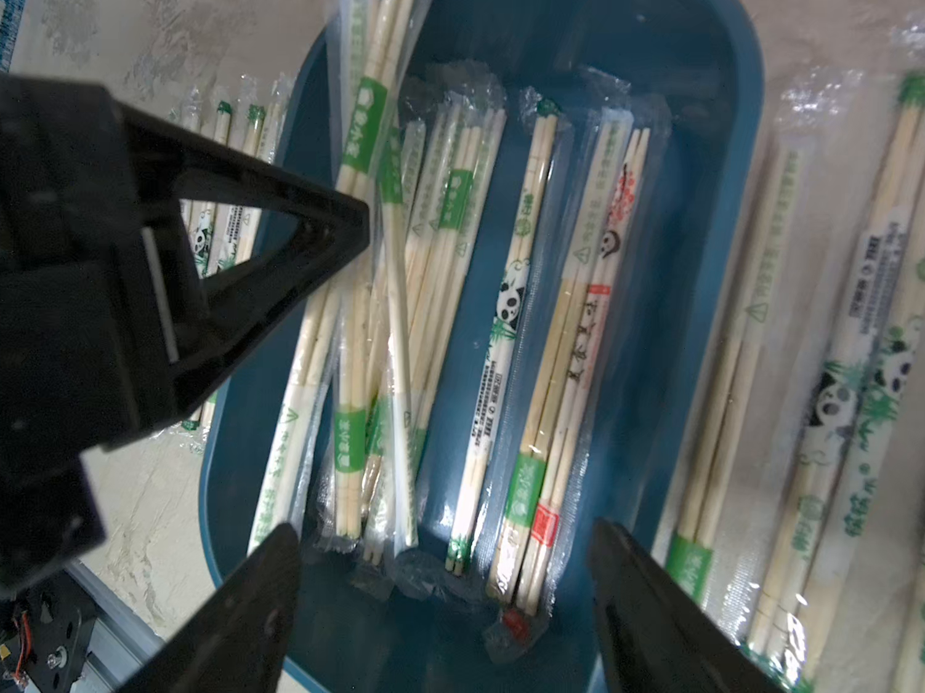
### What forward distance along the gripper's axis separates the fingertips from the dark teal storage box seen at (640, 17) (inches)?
4.0in

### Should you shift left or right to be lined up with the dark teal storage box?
right

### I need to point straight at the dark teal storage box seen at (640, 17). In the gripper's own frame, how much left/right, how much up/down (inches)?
2.5in right and 4.3in up

